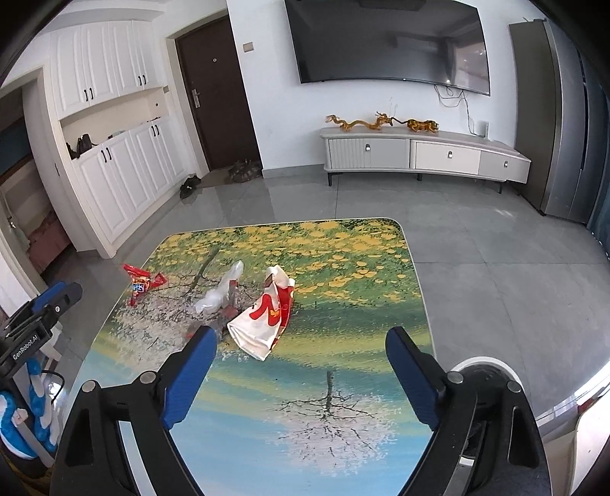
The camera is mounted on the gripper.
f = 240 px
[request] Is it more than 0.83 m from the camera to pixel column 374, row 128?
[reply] yep
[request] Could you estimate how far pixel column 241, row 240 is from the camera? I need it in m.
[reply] 0.492 m
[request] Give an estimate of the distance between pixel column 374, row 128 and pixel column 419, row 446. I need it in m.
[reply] 1.822 m
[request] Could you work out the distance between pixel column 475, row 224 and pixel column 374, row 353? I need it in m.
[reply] 1.368 m
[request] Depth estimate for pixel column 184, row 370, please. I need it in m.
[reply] 0.075 m
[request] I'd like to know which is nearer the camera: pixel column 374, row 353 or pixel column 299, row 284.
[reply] pixel column 374, row 353
